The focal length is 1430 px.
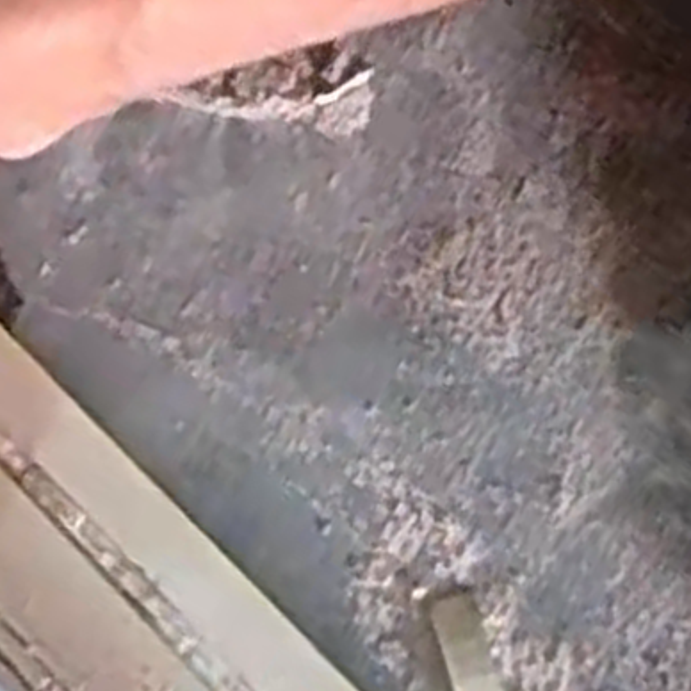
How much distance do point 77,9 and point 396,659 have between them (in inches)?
8.89

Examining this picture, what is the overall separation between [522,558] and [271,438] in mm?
92

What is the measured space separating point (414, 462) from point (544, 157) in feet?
0.390

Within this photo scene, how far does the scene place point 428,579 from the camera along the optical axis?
0.461 metres

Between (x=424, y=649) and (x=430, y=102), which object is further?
(x=430, y=102)

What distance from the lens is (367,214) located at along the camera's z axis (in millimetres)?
505

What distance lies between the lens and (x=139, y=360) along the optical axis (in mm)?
491

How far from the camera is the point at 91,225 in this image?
507mm

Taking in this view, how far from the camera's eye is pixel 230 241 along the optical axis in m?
0.505

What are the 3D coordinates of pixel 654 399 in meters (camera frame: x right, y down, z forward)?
(0.104, 0.018, 0.473)

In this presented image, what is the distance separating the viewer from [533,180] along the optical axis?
19.68 inches

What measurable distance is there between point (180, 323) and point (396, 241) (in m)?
0.079

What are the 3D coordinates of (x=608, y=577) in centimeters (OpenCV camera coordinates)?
(8.5, 7.5, 45.7)

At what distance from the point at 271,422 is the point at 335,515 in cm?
3.9

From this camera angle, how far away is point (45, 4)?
334 millimetres

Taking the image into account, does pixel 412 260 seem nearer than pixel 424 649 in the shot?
No

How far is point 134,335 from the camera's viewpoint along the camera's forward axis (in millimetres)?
494

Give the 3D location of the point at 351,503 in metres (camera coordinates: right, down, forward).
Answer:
(0.002, 0.051, 0.471)

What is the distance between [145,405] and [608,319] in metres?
0.159

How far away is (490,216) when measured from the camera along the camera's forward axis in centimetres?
49.8
